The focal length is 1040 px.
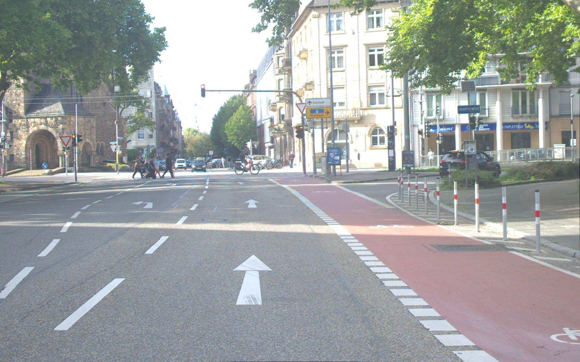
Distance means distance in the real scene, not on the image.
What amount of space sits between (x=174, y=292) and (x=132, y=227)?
9721mm

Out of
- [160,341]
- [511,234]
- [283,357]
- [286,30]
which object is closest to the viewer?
[283,357]

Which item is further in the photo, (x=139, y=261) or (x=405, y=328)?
(x=139, y=261)

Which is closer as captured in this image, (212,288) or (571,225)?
(212,288)

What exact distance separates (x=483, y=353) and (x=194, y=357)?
7.16ft

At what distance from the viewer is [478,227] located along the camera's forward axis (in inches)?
827

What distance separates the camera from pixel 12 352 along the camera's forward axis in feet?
25.7

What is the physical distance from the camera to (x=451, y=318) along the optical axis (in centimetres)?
948

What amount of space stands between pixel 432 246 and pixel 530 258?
2.10 m

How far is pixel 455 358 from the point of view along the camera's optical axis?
24.9ft

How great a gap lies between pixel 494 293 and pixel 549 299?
0.73 meters

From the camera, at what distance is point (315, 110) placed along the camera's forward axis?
59.8 m

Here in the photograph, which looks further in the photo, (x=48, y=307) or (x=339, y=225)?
(x=339, y=225)

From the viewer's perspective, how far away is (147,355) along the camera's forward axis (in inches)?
306

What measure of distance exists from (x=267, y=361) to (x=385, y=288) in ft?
14.2

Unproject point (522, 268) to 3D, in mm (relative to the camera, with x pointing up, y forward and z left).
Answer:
(-1176, 13353, -3028)

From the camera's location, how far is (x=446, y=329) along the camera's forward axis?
8.88 metres

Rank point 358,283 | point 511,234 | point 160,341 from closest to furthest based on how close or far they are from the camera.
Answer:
1. point 160,341
2. point 358,283
3. point 511,234

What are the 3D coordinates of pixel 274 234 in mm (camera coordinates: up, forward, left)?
(-1036, 18950, 245)

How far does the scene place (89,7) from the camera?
51.9 meters

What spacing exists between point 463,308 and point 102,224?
12.6 meters

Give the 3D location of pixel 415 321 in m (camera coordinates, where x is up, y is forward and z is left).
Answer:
(-1.29, 9.28, -1.14)

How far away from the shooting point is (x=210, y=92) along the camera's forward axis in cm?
6817
